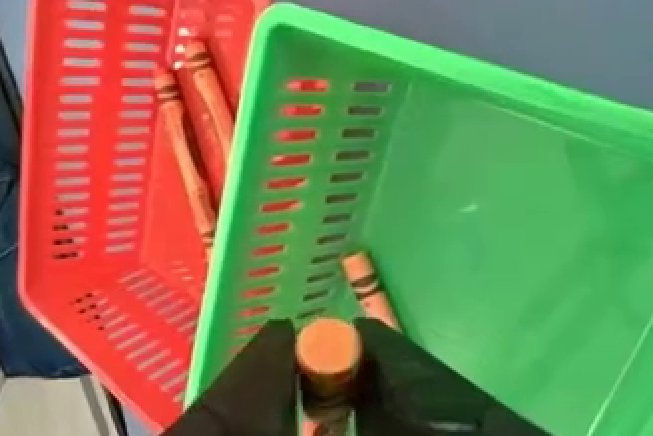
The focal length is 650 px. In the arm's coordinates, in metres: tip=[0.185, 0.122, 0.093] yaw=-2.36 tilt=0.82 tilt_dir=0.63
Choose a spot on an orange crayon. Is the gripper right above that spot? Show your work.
Orange crayon: at (331, 347)
Where the gripper would land: (563, 248)
Offset right in the picture ≈ 0.010 m, after correcting for the viewing angle (in raw pixels, the point is left of the landing spot)
Offset up in the picture ≈ 0.006 m, after correcting for the viewing angle (in raw pixels, the point is below the landing spot)
Picture right, in the arm's axes = (cos(yaw), sin(yaw)) = (cos(-2.36), sin(-2.36)) = (-0.710, -0.704)
Picture up, in the arm's axes = (-sin(yaw), cos(yaw)) = (0.704, -0.710)
Move = offset right · picture right + offset up · picture up = 0.010 · (-0.710, -0.704) + 0.006 · (0.704, -0.710) = (-0.003, -0.011) m
Goal = tip + move = (0.185, 0.122) + (-0.003, -0.011) = (0.182, 0.111) m
Length of the move = √((-0.003)² + (-0.011)²) = 0.011 m
Lined up (within 0.02 m)? 0.011 < 0.02, so yes
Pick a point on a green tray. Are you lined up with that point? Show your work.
Green tray: at (578, 227)
Where the gripper would land: (563, 248)
Offset right in the picture ≈ 0.003 m
Offset up in the picture ≈ 0.006 m
Picture right, in the arm's axes = (cos(yaw), sin(yaw)) = (cos(-2.36), sin(-2.36)) = (-0.710, -0.704)
Picture up, in the arm's axes = (-sin(yaw), cos(yaw)) = (0.704, -0.710)
Move = offset right · picture right + offset up · picture up = 0.003 · (-0.710, -0.704) + 0.006 · (0.704, -0.710) = (0.002, -0.006) m
Goal = tip + move = (0.185, 0.122) + (0.002, -0.006) = (0.187, 0.116) m
Length of the move = √(0.002² + (-0.006)²) = 0.006 m
Lined up (within 0.02 m)? 0.006 < 0.02, so yes
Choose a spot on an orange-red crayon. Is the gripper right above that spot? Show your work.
Orange-red crayon: at (357, 261)
Where the gripper would land: (563, 248)
Offset right in the picture ≈ -0.060 m
Offset up in the picture ≈ -0.015 m
Picture right, in the arm's axes = (cos(yaw), sin(yaw)) = (cos(-2.36), sin(-2.36)) = (-0.710, -0.704)
Picture up, in the arm's axes = (-sin(yaw), cos(yaw)) = (0.704, -0.710)
Move = offset right · picture right + offset up · picture up = -0.060 · (-0.710, -0.704) + (-0.015) · (0.704, -0.710) = (0.032, 0.053) m
Goal = tip + move = (0.185, 0.122) + (0.032, 0.053) = (0.217, 0.175) m
Length of the move = √(0.032² + 0.053²) = 0.062 m
Lined up (within 0.02 m)? 0.062 ≥ 0.02, so no
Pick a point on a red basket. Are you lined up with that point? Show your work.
Red basket: at (114, 265)
Where the gripper would land: (563, 248)
Offset right in the picture ≈ -0.187 m
Offset up in the picture ≈ -0.042 m
Picture right, in the arm's axes = (cos(yaw), sin(yaw)) = (cos(-2.36), sin(-2.36)) = (-0.710, -0.704)
Picture up, in the arm's axes = (-sin(yaw), cos(yaw)) = (0.704, -0.710)
Move = offset right · picture right + offset up · picture up = -0.187 · (-0.710, -0.704) + (-0.042) · (0.704, -0.710) = (0.103, 0.161) m
Goal = tip + move = (0.185, 0.122) + (0.103, 0.161) = (0.288, 0.283) m
Length of the move = √(0.103² + 0.161²) = 0.191 m
Lined up (within 0.02 m)? 0.191 ≥ 0.02, so no
